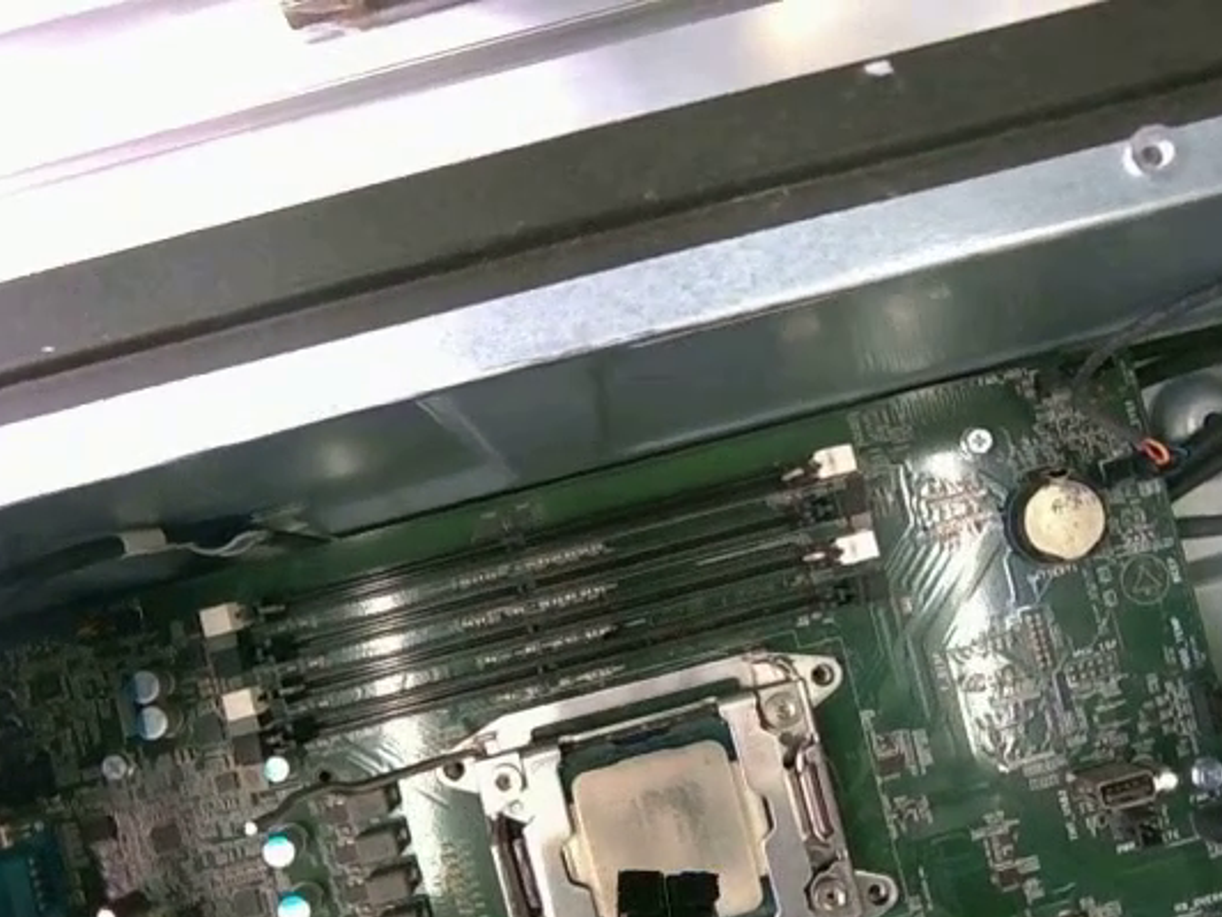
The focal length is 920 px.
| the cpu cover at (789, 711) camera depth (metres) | 0.22 |
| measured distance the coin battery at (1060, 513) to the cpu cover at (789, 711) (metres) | 0.08 |
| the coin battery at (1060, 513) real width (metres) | 0.02 |
